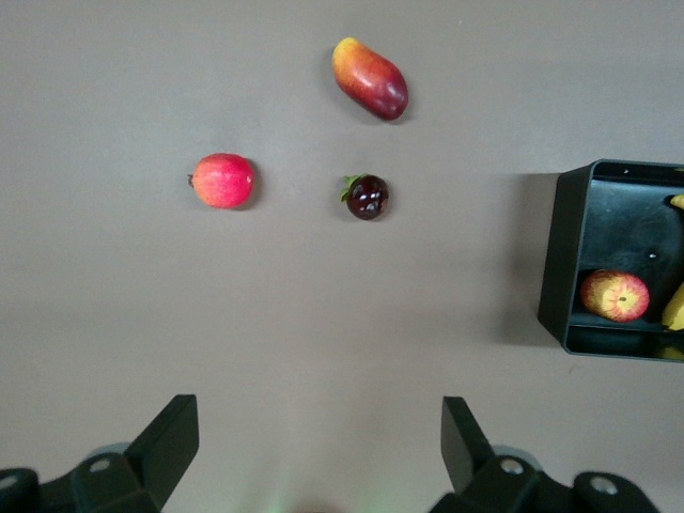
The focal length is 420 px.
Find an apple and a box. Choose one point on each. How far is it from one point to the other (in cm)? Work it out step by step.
Apple: pixel (615, 296), depth ≈ 53.7 cm
Box: pixel (560, 258), depth ≈ 54.6 cm
Difference in the image plane ≈ 8.4 cm
Depth difference = 54.6 - 53.7 = 0.9 cm
Distance = √(difference in the image plane² + depth difference²) = √(8.4² + 0.9²) = 8.4 cm
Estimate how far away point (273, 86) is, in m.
0.579
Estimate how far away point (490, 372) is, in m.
0.632
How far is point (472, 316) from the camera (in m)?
0.620
